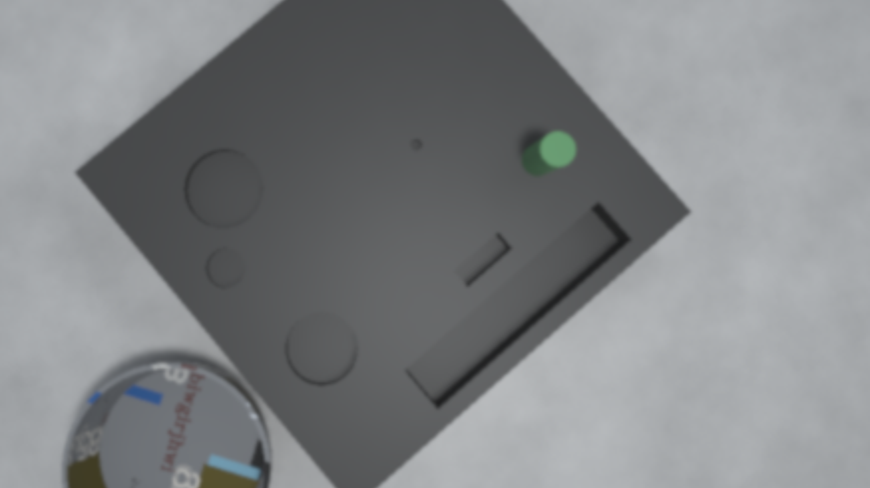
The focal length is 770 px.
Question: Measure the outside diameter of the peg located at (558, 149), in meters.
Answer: 0.014 m

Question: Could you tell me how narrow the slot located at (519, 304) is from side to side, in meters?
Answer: 0.022 m

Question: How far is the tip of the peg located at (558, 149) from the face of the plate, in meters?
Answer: 0.037 m

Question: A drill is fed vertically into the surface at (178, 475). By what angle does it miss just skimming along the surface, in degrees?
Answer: 90 degrees

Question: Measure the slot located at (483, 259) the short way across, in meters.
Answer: 0.009 m

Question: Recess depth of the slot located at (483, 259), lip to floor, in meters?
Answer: 0.011 m

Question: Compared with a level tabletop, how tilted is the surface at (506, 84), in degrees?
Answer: 0 degrees

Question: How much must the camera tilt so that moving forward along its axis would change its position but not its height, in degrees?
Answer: 85 degrees

